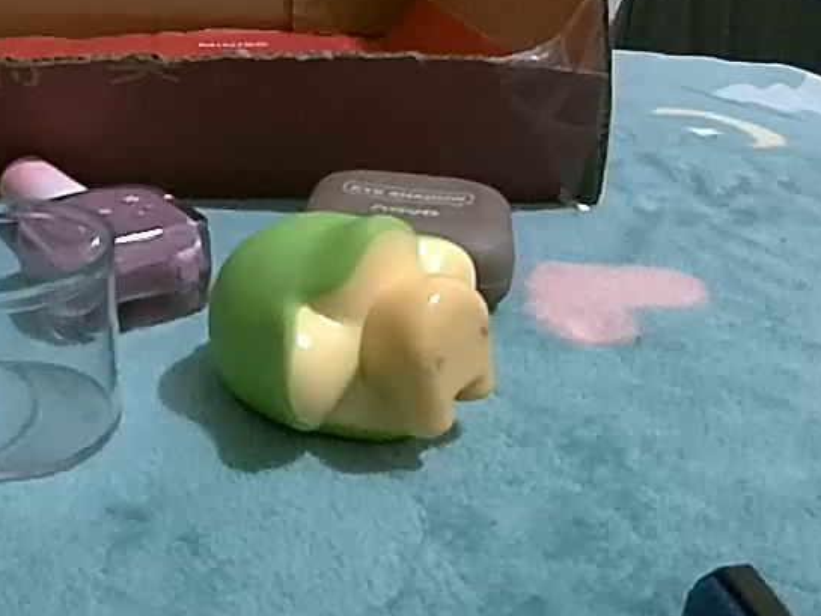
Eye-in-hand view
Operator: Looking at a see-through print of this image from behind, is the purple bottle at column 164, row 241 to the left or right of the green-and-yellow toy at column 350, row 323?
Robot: Right.
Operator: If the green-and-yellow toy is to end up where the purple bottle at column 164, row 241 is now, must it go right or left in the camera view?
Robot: Left.
